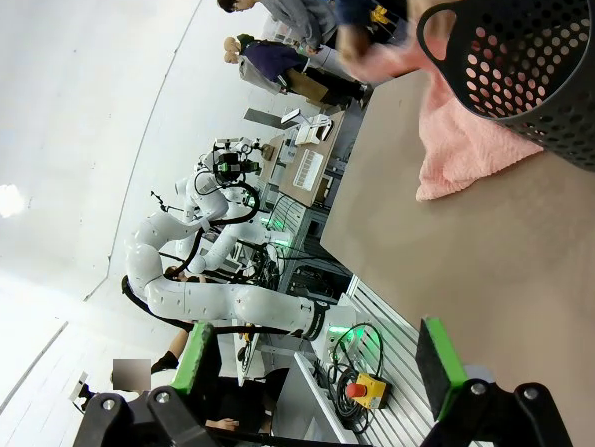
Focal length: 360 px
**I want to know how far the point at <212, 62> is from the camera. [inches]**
130.4 inches

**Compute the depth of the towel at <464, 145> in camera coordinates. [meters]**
0.591 meters

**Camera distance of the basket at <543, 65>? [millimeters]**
388 millimeters

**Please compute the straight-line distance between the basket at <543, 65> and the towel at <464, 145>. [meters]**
0.224 meters

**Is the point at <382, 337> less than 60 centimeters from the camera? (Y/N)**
N

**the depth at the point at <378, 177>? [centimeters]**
97.5 centimeters

